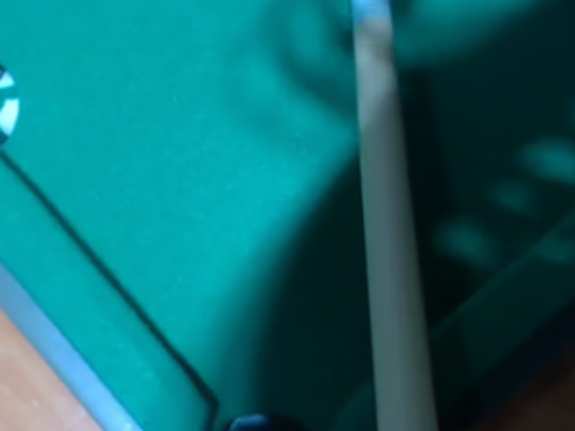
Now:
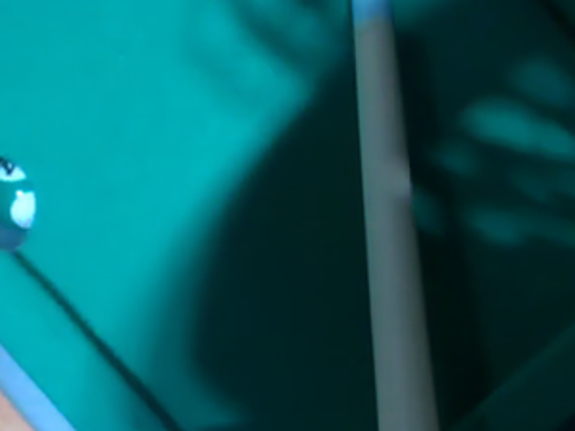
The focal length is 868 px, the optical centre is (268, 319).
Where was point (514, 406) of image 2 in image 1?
[497, 304]
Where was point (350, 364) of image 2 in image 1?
[334, 267]
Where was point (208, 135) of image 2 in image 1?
[193, 37]
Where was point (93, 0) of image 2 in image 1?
out of view
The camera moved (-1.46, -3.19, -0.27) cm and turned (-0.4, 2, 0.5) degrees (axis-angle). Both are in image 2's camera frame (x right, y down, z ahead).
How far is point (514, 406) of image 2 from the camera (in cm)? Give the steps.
Same point in image 1: (497, 304)
Lens distortion: small
Without the rotation = (497, 304) rotated by (0.4, -2, -0.5) degrees = (465, 296)
Disparity in y = 296 − 406 = -110 px
Pixels from centre = 296 − 319 = -23 px
Depth = (focal length × move down − pixels from centre × move ahead) ÷ disparity = (868 × (-3.19) − (-23) × (-0.27)) ÷ (-110) = (-2768.92 − 6.21) ÷ (-110) = -2775.13 ÷ (-110) = 25.2 cm
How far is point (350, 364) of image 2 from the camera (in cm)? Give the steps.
Same point in image 1: (334, 267)
Lens distortion: small
Without the rotation = (334, 267) rotated by (0.4, -2, -0.5) degrees = (303, 261)
Disparity in y = 261 − 364 = -103 px
Pixels from centre = 261 − 319 = -58 px
Depth = (focal length × move down − pixels from centre × move ahead) ÷ disparity = (868 × (-3.19) − (-58) × (-0.27)) ÷ (-103) = (-2768.92 − 15.66) ÷ (-103) = -2784.58 ÷ (-103) = 27.0 cm
